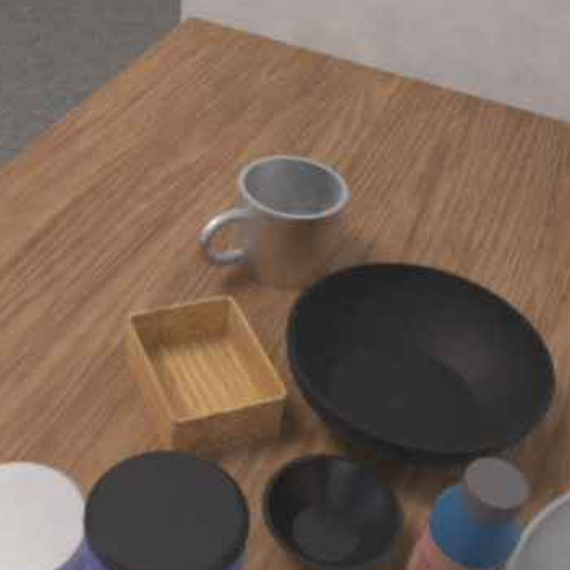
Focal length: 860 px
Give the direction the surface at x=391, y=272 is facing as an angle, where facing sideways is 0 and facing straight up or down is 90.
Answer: 12°
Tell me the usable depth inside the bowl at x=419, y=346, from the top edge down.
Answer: 4.8 centimetres
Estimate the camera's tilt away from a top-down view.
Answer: 51°
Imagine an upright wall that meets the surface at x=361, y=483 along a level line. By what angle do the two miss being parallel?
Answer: 36°
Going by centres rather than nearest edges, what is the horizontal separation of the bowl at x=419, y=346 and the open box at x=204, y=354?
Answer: 13.8 centimetres
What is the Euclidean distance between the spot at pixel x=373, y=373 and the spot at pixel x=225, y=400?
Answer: 10.8 centimetres
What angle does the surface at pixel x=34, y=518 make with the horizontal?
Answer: 0°
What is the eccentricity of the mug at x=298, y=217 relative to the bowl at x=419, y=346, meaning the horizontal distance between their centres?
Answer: 16.8 centimetres
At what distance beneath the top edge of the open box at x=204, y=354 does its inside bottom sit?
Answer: 3.6 centimetres
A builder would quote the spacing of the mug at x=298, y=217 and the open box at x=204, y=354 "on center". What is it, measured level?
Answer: 16.6 centimetres
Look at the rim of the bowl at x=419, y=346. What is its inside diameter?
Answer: 16.8 centimetres
